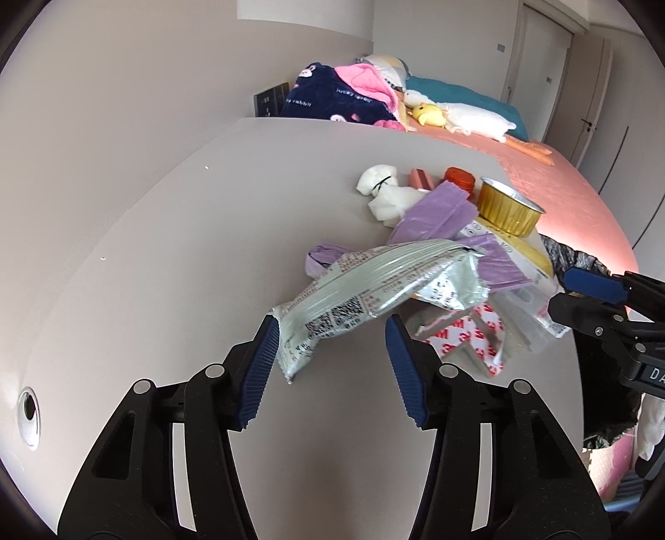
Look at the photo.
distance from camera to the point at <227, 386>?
0.072 m

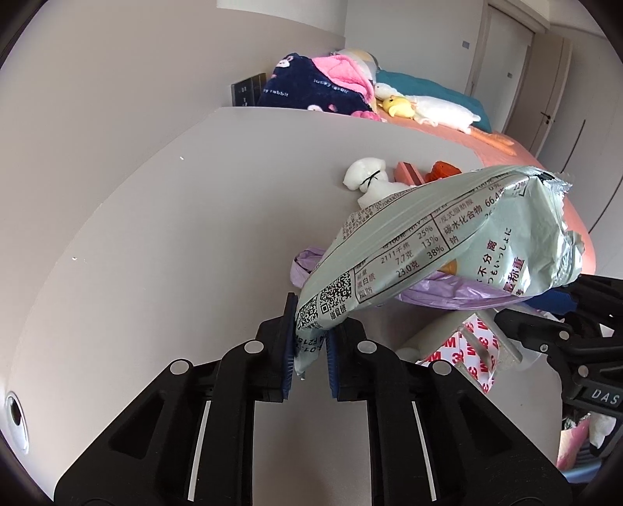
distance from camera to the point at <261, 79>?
0.491 m

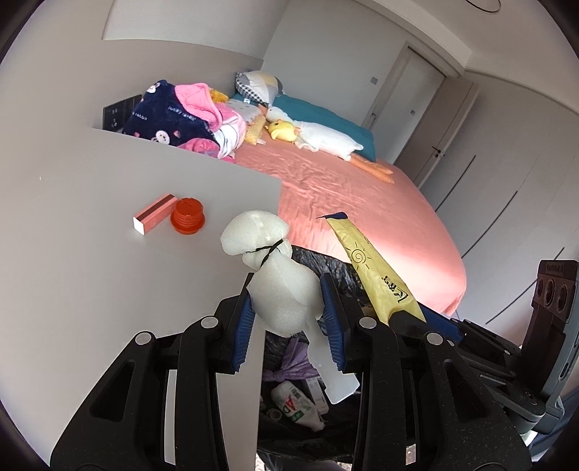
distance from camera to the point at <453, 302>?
1.202 m

